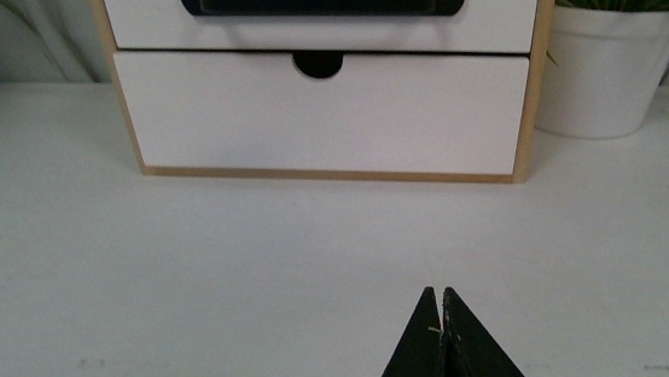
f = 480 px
Compared with the jaws, the drawer at (x=441, y=115) is off to the right.
In the gripper's forward direction, the gap from the tips to the drawer at (x=441, y=115) measures 11in.
